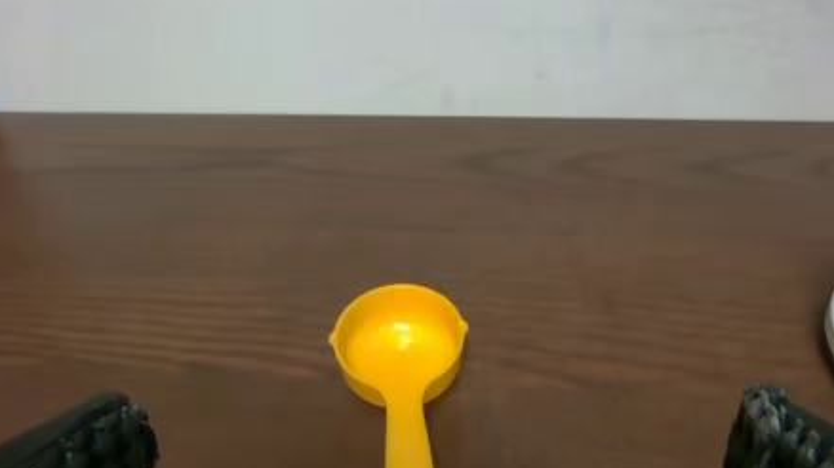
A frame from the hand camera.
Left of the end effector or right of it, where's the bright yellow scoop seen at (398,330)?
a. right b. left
b.
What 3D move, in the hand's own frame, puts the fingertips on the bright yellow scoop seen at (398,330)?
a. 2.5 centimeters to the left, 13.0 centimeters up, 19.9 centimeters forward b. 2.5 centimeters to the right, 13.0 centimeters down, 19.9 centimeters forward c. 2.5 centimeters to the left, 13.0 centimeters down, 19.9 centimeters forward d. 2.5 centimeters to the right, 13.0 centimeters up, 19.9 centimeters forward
c.
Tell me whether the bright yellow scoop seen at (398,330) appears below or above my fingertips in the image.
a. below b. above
b.
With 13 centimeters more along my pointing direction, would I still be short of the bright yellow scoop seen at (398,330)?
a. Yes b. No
a.
